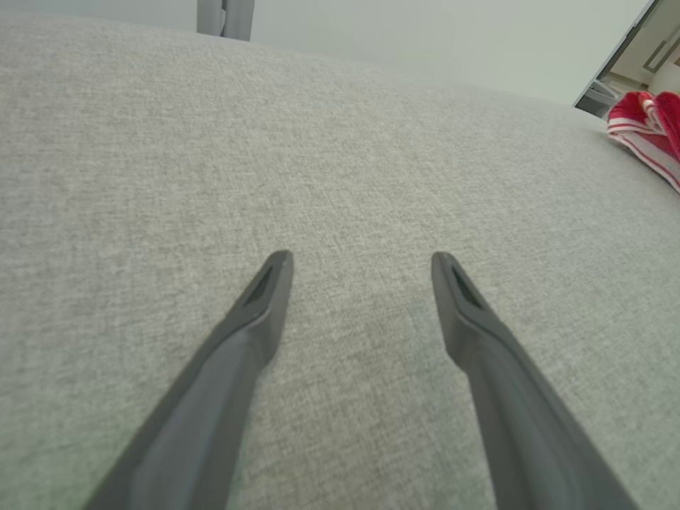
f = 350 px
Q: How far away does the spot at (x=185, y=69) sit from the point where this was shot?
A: 17.6 cm
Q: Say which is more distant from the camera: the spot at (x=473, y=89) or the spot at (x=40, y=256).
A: The spot at (x=473, y=89)
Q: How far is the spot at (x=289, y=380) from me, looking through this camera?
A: 8.8 cm
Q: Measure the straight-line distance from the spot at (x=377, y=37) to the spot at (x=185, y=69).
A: 52.2 cm
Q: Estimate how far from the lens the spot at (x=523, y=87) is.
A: 81.9 cm
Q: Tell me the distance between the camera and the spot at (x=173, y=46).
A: 19.5 cm
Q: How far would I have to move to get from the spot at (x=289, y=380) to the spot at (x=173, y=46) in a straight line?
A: 20.5 cm
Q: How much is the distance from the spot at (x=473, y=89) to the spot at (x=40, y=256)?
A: 36.3 cm
